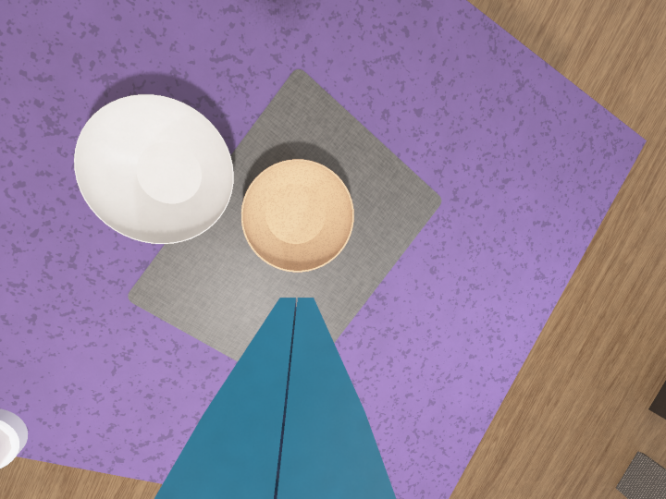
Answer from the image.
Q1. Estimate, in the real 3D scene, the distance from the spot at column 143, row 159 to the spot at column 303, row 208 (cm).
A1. 22.8

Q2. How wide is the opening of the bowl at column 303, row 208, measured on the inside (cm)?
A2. 15.5

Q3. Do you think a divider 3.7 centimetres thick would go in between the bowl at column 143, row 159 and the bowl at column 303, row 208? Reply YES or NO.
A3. NO

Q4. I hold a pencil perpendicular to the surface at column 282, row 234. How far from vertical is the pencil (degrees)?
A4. 1

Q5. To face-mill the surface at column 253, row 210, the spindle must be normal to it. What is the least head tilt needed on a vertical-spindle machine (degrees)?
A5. 48

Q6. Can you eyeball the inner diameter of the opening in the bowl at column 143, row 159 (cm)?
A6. 17.7

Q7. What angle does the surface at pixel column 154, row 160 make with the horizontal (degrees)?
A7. 0

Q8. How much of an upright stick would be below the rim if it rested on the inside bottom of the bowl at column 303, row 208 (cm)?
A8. 4.3

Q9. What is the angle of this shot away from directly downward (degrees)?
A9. 17

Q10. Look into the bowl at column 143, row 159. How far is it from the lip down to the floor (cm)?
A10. 5.8

